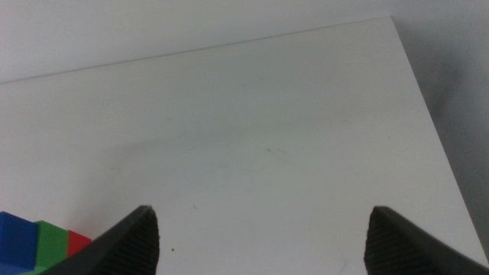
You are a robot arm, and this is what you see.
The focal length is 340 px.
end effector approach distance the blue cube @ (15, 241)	19.0 centimetres
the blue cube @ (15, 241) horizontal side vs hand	left
